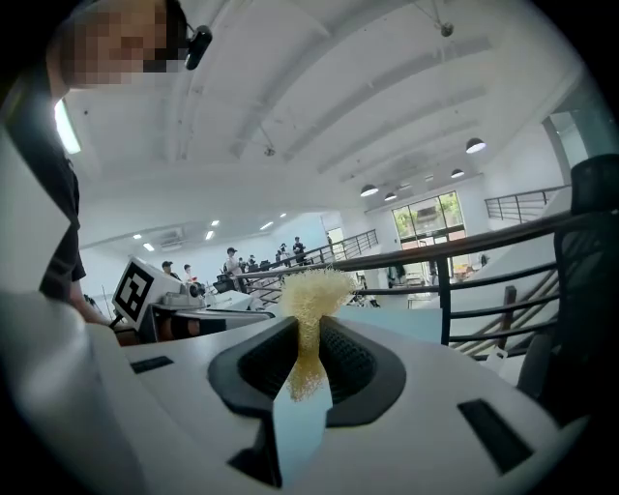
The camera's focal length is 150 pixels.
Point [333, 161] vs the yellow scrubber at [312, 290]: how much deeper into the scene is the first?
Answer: 4.10 m
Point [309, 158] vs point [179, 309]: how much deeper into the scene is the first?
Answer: 3.79 m
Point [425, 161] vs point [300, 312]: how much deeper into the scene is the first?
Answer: 3.92 m
